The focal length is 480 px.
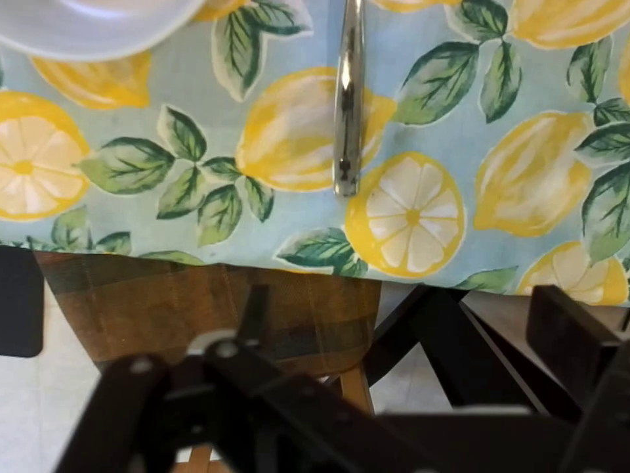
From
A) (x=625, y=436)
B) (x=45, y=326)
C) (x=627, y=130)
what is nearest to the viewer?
(x=625, y=436)

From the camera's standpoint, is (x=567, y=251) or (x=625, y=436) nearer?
(x=625, y=436)

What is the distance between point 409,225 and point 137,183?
0.17 metres

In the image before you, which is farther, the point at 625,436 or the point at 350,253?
the point at 350,253

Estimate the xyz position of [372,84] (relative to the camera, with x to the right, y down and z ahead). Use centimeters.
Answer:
(3.2, -8.5, 27.1)

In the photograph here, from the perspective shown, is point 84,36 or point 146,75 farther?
point 146,75

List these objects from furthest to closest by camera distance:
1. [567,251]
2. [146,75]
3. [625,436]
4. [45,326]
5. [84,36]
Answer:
[45,326], [567,251], [146,75], [84,36], [625,436]

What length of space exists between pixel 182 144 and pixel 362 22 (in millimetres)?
121

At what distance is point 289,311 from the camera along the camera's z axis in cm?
63.4

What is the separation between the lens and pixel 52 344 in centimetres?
104.8

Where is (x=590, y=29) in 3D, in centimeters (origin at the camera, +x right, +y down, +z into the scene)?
(15.2, -11.4, 26.7)

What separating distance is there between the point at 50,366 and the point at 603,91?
3.772 ft

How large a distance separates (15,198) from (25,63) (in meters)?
0.08

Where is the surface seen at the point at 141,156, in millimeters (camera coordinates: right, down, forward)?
(-100, -46, 276)

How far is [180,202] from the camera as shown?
11.23 inches

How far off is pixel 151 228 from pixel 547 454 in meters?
0.25

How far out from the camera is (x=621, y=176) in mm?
293

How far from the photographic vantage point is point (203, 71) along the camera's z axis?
10.41 inches

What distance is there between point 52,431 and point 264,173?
1129 mm

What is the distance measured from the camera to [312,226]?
294 mm

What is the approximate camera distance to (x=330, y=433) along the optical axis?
0.262 feet

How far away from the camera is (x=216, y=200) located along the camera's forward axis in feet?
0.94

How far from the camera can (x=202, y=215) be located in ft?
0.95
